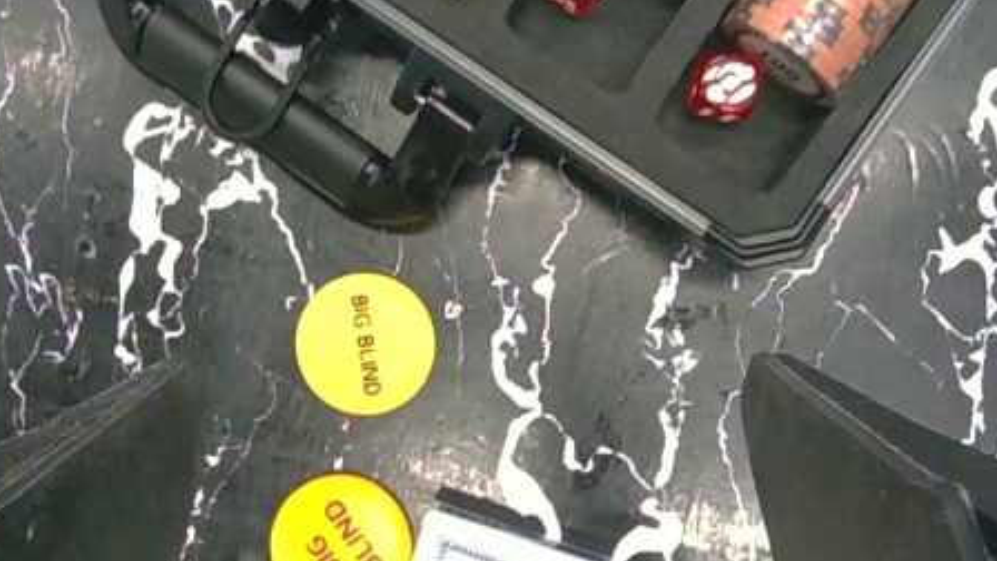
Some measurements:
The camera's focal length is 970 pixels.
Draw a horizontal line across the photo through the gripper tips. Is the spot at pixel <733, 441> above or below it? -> Below.
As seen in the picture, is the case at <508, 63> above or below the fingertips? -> Above.
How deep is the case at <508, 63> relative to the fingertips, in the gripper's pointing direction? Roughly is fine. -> 14 cm.
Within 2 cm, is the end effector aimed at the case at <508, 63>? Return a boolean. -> False
